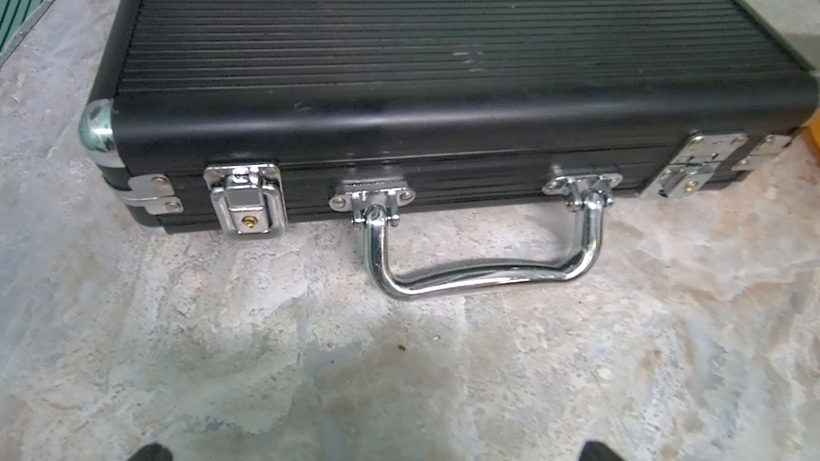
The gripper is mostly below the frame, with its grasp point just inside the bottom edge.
pointing at the case: required horizontal and vertical move
A. 0.02 m left and 0.09 m up B. 0.02 m left and 0.09 m down C. 0.02 m right and 0.09 m down D. 0.02 m right and 0.09 m up
D
